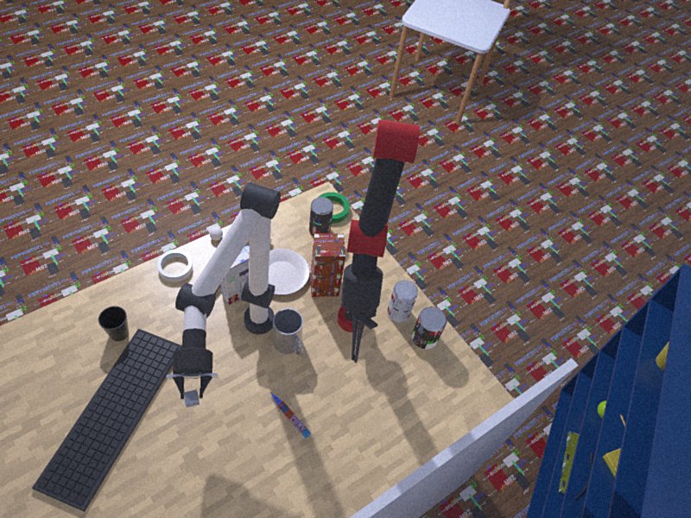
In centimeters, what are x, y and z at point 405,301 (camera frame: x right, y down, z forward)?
(15.8, 11.2, 157.4)

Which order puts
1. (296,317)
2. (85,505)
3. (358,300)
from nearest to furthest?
(358,300)
(85,505)
(296,317)

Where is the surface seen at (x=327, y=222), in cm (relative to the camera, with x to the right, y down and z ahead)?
(-5.2, -10.7, 175.2)

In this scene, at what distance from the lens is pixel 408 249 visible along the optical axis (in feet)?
8.62

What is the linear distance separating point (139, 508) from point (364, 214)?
0.85 m

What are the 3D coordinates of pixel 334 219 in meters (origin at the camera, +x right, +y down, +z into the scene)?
(-0.033, -0.120, 1.836)

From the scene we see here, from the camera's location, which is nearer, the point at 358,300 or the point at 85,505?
the point at 358,300

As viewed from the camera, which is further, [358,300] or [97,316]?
[97,316]

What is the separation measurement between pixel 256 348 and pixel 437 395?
48.8 cm

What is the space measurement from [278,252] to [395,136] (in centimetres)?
87.6

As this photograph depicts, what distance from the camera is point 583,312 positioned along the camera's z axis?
8.278 feet

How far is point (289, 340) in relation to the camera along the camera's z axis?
152.0 cm

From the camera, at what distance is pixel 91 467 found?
1.36 m

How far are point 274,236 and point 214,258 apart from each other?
1.757ft

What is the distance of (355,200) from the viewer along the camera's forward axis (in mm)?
2757

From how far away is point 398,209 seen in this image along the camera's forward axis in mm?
2753

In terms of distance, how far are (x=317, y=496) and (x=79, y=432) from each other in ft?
1.88

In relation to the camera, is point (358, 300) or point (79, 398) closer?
point (358, 300)

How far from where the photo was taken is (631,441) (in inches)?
58.69

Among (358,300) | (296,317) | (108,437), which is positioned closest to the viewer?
(358,300)

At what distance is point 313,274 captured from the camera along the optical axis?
5.232ft

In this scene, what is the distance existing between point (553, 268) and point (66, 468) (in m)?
2.06

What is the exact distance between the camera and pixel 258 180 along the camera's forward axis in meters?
2.77
